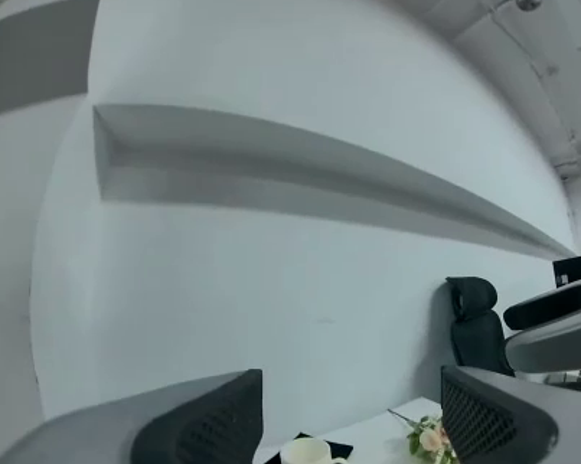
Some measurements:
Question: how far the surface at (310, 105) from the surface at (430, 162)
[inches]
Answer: I get 16.5 inches.

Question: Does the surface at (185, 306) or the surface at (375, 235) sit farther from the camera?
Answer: The surface at (375, 235), by depth.

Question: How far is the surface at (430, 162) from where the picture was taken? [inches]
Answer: About 24.0 inches.

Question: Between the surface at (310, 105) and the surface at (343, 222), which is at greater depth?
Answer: The surface at (343, 222) sits farther back.

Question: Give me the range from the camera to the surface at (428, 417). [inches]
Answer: Roughly 11.2 inches from the viewpoint.

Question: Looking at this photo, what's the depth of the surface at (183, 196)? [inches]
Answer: Estimated at 21.7 inches.

